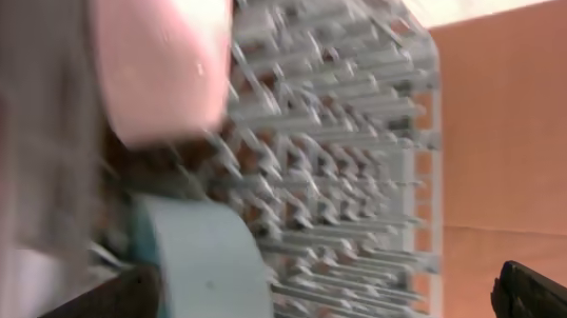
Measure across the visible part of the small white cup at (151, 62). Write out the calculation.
Actual size ≈ 5.4 cm
Endpoints: (96, 62), (229, 62)
Size in pixels = 229 - 96 = 133 px
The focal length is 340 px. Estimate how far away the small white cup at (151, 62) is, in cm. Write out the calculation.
Distance from the camera = focal length × actual size / size in pixels = 340 × 5.4 / 133 = 13.8 cm
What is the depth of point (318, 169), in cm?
40.5
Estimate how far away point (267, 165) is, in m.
0.34
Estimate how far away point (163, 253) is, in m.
0.14
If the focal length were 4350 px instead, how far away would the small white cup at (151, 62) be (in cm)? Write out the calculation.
Distance from the camera = focal length × actual size / size in pixels = 4350 × 5.4 / 133 = 176.6 cm
